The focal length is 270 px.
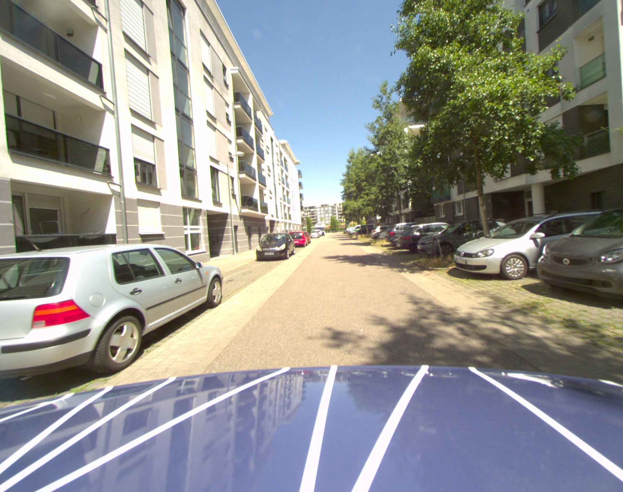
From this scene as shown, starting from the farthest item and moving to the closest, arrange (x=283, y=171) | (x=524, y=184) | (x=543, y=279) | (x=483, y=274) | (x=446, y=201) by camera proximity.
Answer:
1. (x=283, y=171)
2. (x=446, y=201)
3. (x=524, y=184)
4. (x=483, y=274)
5. (x=543, y=279)

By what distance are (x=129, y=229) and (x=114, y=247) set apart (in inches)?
35.5

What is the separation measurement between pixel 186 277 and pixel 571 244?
7404mm

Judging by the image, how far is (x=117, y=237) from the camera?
9.79 m

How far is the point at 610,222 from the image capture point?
15.5 ft

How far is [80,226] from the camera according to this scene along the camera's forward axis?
31.9 feet

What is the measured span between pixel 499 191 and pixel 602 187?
539cm

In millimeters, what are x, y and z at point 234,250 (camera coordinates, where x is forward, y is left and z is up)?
(20171, 5474, -257)

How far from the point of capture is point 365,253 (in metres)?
16.2

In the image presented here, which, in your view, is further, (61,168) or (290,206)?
(290,206)

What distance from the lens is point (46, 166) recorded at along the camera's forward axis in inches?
299

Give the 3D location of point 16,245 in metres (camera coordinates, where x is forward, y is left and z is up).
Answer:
(6.94, 6.83, 0.04)

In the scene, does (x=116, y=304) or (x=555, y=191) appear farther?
(x=555, y=191)

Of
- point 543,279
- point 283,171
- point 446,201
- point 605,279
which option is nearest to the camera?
point 605,279

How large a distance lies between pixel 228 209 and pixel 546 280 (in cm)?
1836

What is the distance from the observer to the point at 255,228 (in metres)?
25.9

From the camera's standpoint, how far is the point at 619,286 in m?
3.65

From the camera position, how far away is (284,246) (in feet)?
47.5

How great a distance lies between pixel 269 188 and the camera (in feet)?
106

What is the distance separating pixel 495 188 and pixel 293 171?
43.0 metres

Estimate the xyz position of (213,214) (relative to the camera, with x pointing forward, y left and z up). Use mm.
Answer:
(19784, 6860, 2313)

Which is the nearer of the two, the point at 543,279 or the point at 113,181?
the point at 543,279

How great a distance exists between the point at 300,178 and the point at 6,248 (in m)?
61.8
